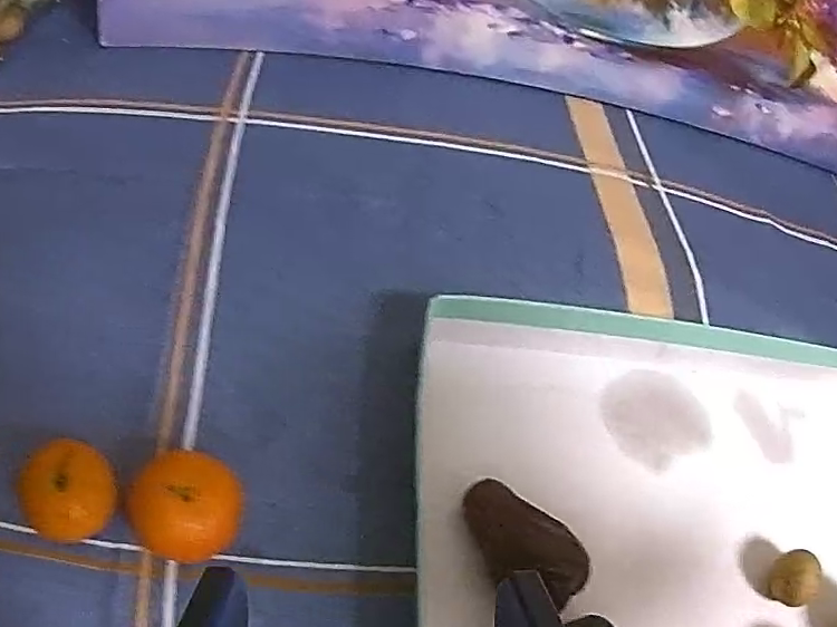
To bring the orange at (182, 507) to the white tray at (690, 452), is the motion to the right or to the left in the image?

Right.

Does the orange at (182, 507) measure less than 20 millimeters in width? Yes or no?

No.

